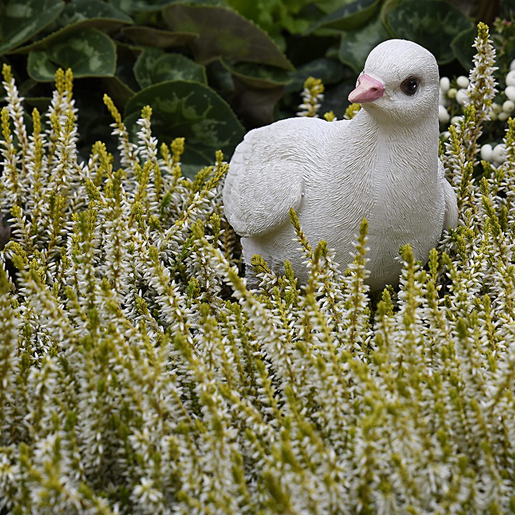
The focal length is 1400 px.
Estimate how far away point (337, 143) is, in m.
0.741
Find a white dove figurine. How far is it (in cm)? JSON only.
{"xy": [351, 173], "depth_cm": 73.1}
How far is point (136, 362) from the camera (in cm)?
65.9
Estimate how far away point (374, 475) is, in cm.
63.6
